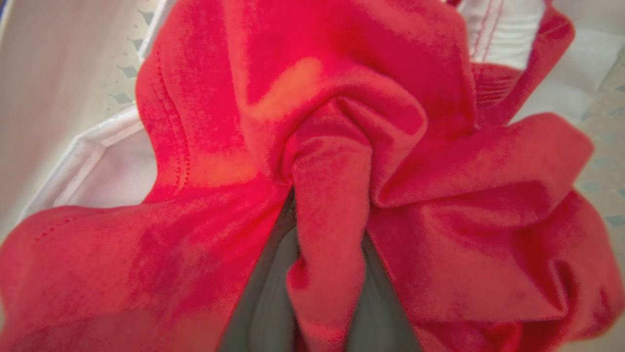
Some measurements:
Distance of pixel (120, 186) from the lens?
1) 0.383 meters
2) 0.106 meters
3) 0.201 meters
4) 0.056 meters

2) 0.106 meters

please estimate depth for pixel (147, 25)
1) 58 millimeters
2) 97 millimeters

2) 97 millimeters

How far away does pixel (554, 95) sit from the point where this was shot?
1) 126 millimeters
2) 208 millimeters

1) 126 millimeters

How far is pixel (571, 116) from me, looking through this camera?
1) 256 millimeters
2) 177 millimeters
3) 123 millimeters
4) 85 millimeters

3) 123 millimeters

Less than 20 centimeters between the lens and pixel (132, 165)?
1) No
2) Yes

2) Yes

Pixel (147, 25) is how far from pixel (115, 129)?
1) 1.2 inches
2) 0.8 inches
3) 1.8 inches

3) 1.8 inches

